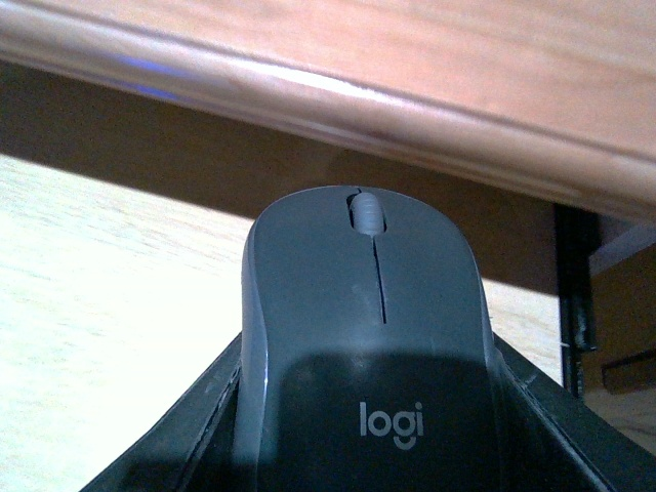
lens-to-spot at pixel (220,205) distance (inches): 6.8
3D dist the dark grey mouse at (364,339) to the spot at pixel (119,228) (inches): 5.1
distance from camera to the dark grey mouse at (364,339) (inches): 3.0
